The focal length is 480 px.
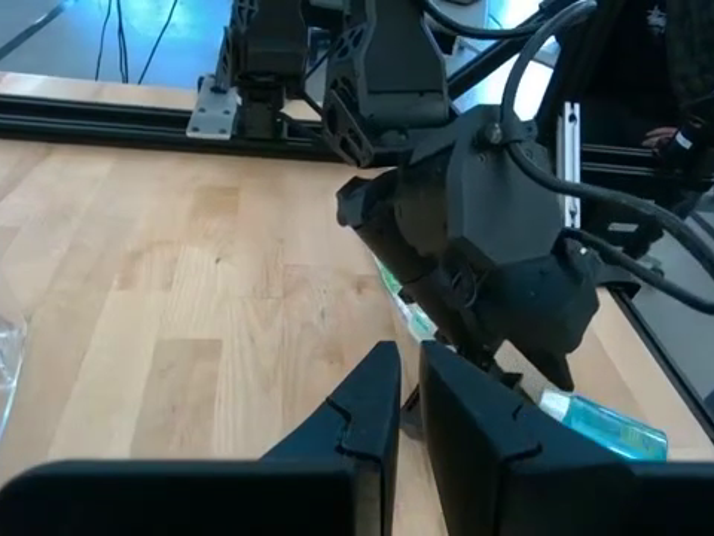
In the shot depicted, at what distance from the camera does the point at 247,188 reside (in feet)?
1.724

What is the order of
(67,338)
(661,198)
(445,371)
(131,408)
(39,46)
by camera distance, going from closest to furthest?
(445,371)
(131,408)
(67,338)
(661,198)
(39,46)

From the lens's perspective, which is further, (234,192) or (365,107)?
(234,192)

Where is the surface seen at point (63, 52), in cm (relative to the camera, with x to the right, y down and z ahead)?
(-167.9, -122.8, 275.1)

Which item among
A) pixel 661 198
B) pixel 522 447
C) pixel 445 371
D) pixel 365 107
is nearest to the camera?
pixel 522 447

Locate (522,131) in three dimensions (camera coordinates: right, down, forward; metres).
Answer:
(0.078, -0.064, 0.226)

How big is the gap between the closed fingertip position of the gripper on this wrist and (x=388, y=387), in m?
0.030

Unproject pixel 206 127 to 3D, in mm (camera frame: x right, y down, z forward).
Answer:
(-178, -166, 571)

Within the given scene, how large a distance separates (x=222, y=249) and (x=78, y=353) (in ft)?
0.492

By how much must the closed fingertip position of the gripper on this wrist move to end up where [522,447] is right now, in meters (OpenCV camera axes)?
(0.010, 0.002, -0.049)

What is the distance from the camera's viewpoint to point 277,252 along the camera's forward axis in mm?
454

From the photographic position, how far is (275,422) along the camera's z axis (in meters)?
0.323

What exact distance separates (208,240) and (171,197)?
8.0 cm

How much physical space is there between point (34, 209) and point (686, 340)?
185.9cm

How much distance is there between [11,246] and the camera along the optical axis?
16.17 inches

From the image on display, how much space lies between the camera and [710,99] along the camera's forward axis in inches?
24.39

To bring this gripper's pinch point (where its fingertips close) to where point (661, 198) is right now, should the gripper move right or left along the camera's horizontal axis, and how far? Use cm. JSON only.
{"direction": "right", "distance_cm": 42.4}

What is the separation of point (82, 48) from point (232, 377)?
3.234 meters

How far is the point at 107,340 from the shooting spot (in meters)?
0.354

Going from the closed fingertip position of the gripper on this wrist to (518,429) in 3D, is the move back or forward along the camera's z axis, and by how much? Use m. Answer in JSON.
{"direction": "back", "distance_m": 0.044}

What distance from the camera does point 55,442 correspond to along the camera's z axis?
292 millimetres

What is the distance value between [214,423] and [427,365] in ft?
0.857

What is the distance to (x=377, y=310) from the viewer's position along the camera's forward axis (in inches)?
16.38

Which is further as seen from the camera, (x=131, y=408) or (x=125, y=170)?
(x=125, y=170)

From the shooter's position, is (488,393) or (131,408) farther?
(131,408)

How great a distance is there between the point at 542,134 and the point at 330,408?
0.620 metres

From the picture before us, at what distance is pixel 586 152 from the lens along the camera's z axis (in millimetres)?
664
